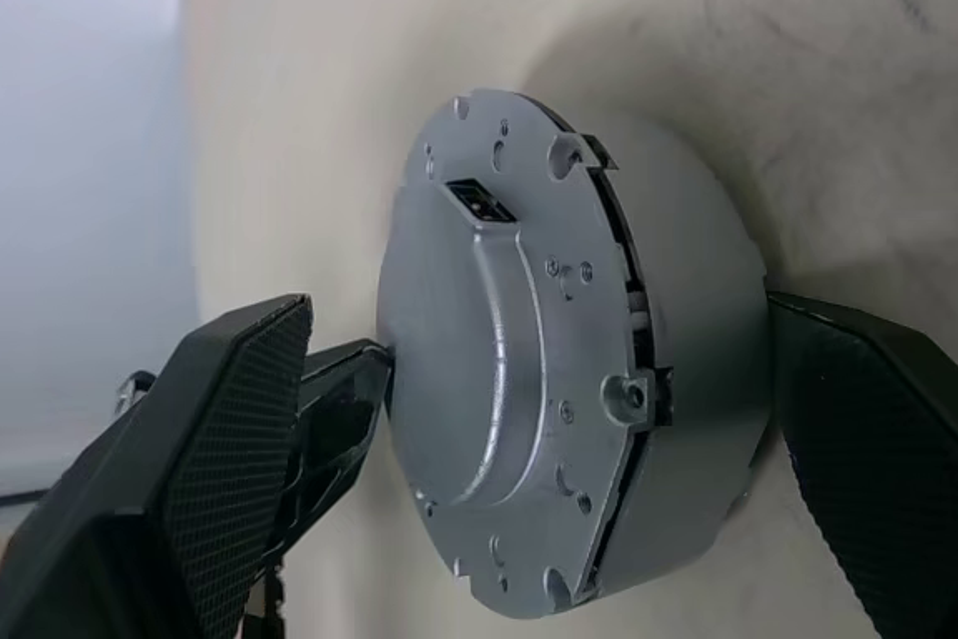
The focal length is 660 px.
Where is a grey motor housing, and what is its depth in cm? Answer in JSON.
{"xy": [572, 305], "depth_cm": 8.8}
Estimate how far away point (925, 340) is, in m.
0.07
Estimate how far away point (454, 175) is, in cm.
11.8
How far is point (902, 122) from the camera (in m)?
0.09
